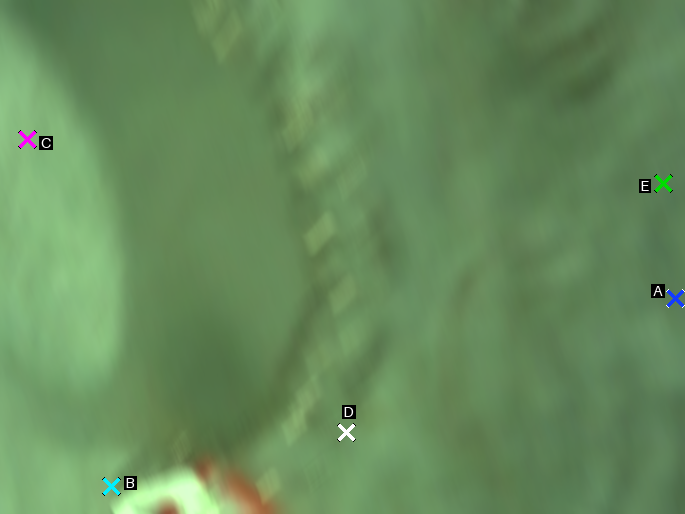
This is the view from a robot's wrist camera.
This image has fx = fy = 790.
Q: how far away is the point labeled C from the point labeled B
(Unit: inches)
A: ~3.5 inches
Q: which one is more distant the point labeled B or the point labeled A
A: The point labeled A
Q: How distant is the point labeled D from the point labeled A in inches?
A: ~4.1 inches
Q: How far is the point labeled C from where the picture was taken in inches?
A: ~7.7 inches
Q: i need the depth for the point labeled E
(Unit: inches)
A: ~9.1 inches
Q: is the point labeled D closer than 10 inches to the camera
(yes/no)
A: Yes
